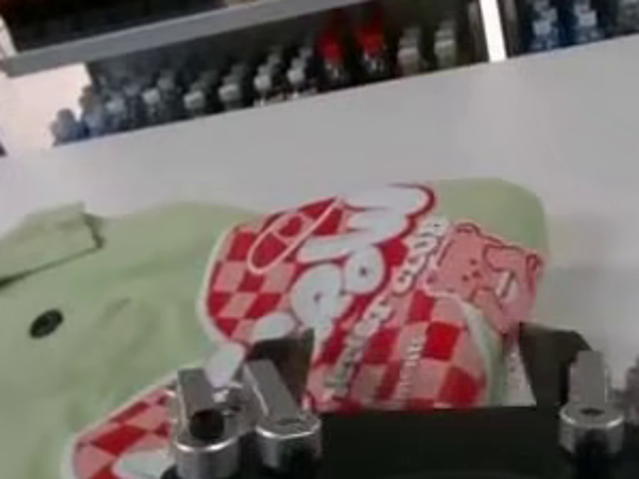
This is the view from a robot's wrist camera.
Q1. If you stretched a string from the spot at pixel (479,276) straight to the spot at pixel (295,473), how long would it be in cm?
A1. Approx. 10.4 cm.

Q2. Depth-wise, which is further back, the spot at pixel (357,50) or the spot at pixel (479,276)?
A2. The spot at pixel (357,50).

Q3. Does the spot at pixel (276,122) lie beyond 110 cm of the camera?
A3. No.

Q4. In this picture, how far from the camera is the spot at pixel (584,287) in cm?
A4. Approx. 25.8 cm.

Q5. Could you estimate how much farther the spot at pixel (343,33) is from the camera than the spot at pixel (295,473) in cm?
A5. Approx. 125.0 cm.

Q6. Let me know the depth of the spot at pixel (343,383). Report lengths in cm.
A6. Approx. 22.8 cm.

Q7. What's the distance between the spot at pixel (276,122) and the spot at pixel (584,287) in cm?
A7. Approx. 29.8 cm.

